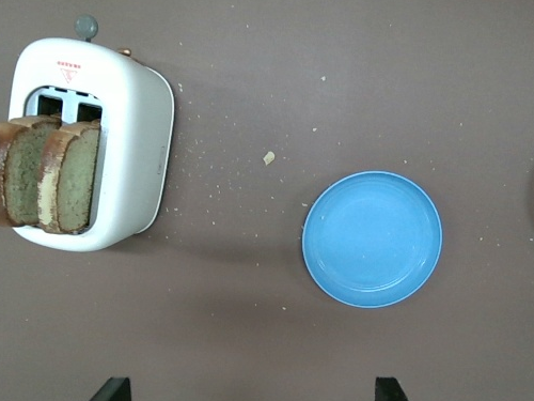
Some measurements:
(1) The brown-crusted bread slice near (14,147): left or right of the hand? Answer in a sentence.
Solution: To grasp the brown-crusted bread slice near (14,147), the jaws have to slide left.
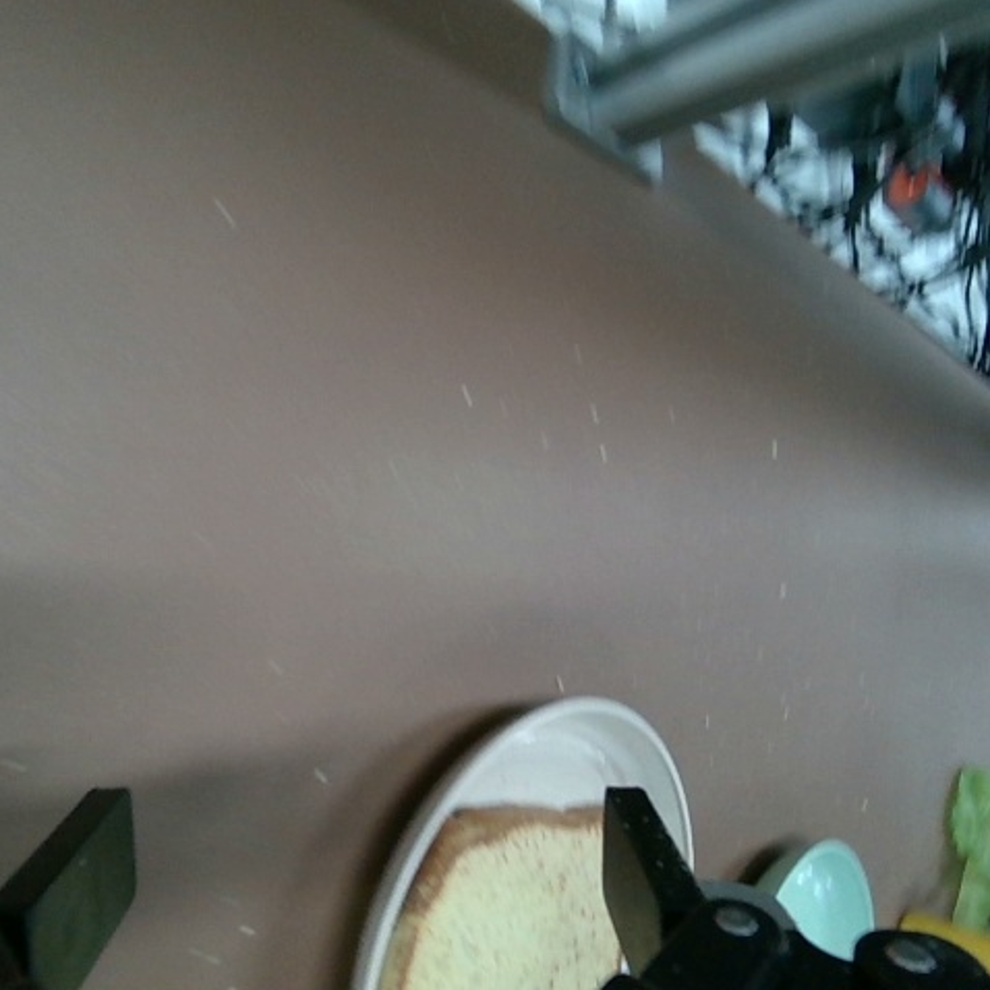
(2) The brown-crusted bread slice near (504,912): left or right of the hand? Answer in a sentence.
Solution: To grasp the brown-crusted bread slice near (504,912), the jaws have to slide right.
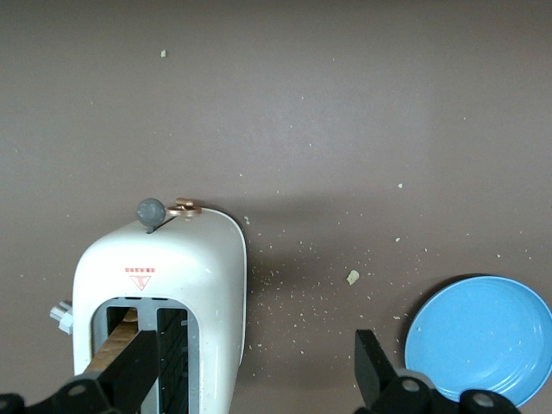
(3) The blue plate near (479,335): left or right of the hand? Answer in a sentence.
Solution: To grasp the blue plate near (479,335), the jaws have to slide right.
